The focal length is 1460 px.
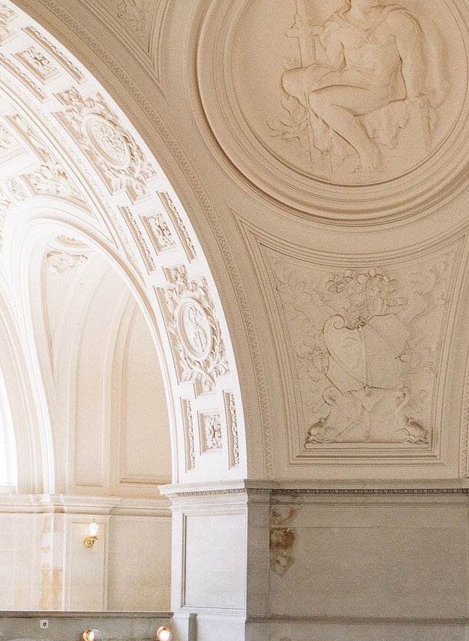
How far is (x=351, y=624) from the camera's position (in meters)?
17.5

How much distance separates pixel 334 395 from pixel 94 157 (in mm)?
4426

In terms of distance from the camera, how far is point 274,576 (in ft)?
58.3

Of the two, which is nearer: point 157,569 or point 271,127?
point 271,127

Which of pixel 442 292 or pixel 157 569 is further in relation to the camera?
pixel 157 569

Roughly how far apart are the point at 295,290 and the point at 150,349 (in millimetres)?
6895

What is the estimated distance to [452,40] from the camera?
690 inches

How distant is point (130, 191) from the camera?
18869 millimetres

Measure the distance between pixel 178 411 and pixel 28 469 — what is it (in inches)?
225

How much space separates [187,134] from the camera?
17908 millimetres

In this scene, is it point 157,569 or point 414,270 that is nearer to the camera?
point 414,270

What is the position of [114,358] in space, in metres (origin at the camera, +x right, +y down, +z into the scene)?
(-2.02, 0.64, 24.44)

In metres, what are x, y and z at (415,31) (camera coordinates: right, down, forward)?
(2.18, -3.49, 17.62)

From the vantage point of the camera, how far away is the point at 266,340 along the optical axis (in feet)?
59.4

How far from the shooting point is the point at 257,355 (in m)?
18.1

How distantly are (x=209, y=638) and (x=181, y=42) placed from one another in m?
7.37

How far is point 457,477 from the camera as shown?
57.8 ft

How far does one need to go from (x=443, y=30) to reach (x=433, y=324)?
3549 millimetres

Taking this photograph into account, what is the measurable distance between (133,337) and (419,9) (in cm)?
893

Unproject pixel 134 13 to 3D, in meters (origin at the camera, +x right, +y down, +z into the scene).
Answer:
(-1.20, -3.68, 17.44)

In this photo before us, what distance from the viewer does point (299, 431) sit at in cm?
1810
